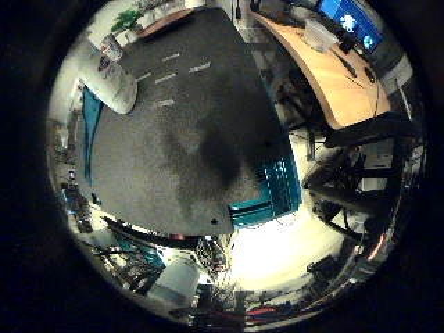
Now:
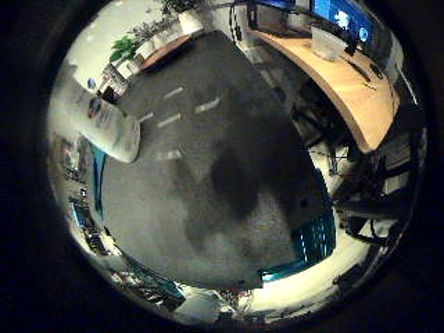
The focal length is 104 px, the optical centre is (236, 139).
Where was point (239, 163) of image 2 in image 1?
[219, 107]
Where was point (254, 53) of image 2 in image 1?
[252, 33]
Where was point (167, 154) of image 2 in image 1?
[162, 103]
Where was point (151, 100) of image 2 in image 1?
[149, 63]
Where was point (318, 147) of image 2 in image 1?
[299, 131]
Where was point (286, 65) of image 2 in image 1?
[279, 49]
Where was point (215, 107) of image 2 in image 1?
[207, 69]
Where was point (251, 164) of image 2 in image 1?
[229, 109]
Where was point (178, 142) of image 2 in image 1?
[173, 93]
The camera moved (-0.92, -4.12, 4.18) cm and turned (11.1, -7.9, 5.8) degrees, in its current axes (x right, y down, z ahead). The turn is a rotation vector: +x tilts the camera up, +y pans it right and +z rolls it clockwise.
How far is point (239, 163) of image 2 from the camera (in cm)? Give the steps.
Match in image 1: (219, 107)
Lens distortion: small
With the camera's turn undone = (219, 107) rotated by (-11.1, 7.9, -5.8) degrees = (232, 129)
Shift in y = 129 - 163 = -34 px
Pixels from centre = 129 - 139 = -10 px
Depth = (focal length * move down - pixels from centre * move ahead) / shift = (104 * (-4.12) - (-10) * 4.18) / (-34) = (-428.48 - (-41.8)) / (-34) = -386.68 / (-34) = 11.4 cm
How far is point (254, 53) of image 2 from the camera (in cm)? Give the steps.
Match in image 1: (252, 33)
Lens distortion: too large to triangulate
Depth: about 63.0 cm
